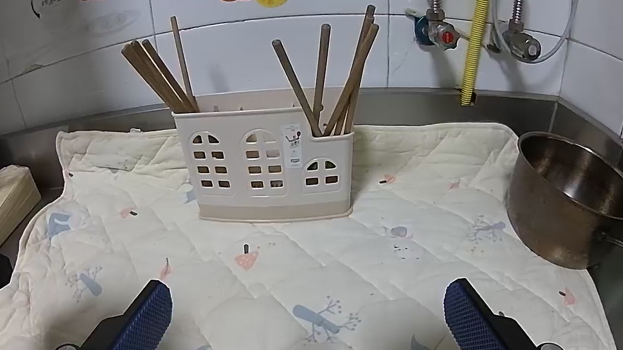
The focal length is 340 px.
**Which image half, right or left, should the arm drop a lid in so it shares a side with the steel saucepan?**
right

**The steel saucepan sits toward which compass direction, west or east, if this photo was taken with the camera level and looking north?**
east

